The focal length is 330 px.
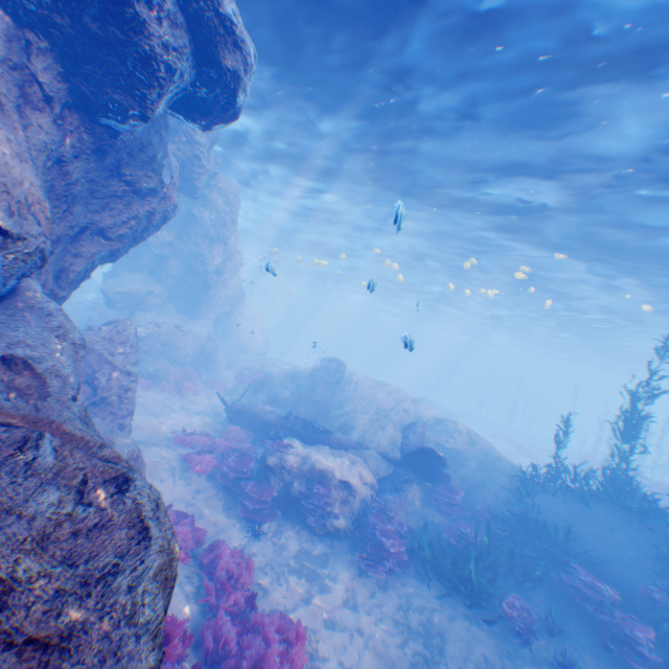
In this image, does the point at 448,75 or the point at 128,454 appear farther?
the point at 448,75

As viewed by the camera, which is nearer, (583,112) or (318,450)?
(583,112)

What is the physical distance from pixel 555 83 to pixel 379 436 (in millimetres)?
12799

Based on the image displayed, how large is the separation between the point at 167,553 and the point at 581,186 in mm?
15677

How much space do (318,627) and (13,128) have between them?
36.8ft

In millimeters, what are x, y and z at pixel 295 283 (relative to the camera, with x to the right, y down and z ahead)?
(-6698, -8663, 57156)

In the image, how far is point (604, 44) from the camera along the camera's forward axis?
7367mm

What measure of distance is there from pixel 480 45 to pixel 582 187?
22.8 ft

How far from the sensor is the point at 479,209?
1575cm

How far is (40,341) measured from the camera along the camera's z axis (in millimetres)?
5227

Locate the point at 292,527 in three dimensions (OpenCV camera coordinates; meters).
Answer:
(-1.39, 6.34, 10.99)

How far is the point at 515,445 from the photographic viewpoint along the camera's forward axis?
109ft

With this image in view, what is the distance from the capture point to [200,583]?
732 cm

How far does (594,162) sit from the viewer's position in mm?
10812

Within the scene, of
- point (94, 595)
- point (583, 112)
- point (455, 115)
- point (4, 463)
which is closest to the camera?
point (94, 595)

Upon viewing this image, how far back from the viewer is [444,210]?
16.8 meters

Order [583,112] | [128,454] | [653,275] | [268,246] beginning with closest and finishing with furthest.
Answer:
[128,454], [583,112], [653,275], [268,246]

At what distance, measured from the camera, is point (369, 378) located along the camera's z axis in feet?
72.5

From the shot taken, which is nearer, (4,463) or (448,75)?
(4,463)

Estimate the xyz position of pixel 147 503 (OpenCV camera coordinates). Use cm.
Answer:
(-183, 166, 329)

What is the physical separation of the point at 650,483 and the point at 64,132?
32044 mm

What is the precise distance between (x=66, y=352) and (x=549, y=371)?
89347 mm

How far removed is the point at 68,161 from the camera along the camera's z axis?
645cm
